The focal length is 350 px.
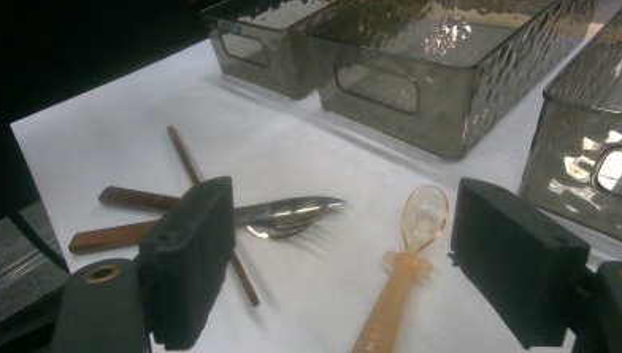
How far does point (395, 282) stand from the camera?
0.190 meters

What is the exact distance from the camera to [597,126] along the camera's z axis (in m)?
0.165

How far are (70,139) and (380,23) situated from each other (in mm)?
366

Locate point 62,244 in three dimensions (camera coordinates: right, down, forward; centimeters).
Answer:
(-19.6, 5.3, 27.0)

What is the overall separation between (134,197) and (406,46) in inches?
13.02

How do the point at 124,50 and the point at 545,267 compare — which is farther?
the point at 124,50

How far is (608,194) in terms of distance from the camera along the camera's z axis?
0.588 ft

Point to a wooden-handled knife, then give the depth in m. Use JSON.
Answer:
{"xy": [294, 207], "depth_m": 0.244}

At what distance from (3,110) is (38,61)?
194 mm

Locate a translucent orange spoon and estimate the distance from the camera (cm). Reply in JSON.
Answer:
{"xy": [419, 215], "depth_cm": 23.0}

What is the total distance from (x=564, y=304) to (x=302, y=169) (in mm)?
226

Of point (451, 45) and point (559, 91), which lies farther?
point (451, 45)

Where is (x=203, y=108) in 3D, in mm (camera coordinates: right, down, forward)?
(-121, -76, 388)

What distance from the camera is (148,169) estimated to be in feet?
1.053

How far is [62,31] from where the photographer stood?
98.9 cm

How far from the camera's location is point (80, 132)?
1.302 ft

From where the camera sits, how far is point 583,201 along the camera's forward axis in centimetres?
19.1

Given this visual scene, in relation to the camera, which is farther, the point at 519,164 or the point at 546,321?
the point at 519,164

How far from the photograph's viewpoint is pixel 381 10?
1.154ft
